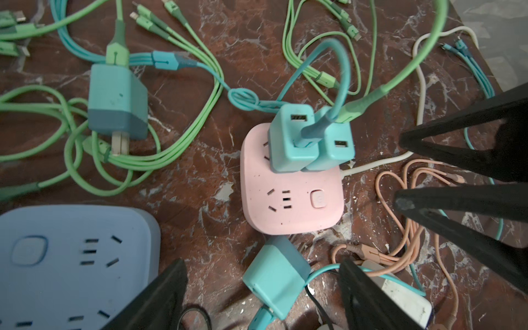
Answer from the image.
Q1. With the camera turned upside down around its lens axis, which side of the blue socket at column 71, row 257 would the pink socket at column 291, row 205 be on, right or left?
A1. left

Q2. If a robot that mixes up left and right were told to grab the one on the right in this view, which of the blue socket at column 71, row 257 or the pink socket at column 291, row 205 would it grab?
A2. the blue socket

